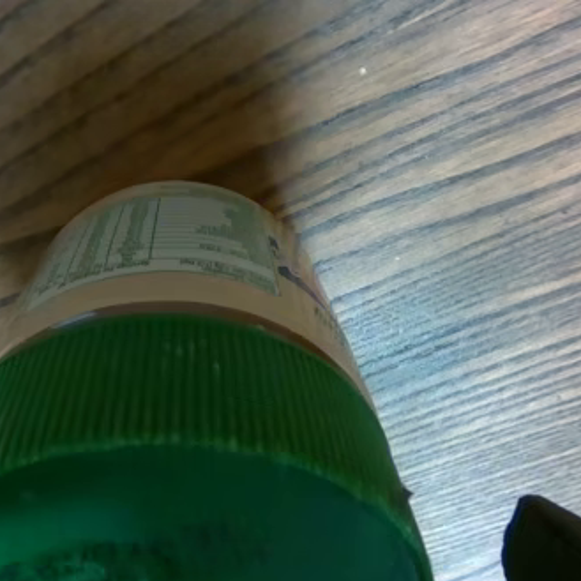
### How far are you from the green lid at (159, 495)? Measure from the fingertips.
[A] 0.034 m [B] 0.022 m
A

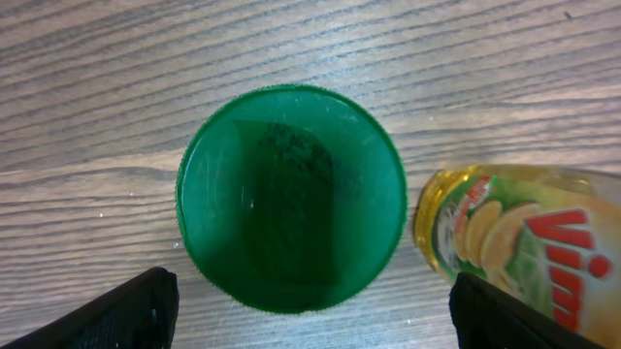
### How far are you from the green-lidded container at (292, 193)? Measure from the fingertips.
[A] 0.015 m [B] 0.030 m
B

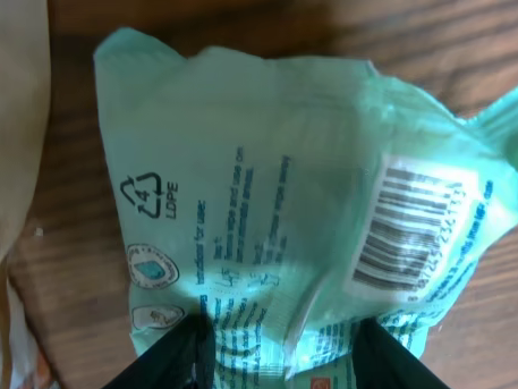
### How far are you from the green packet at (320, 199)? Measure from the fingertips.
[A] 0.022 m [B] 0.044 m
B

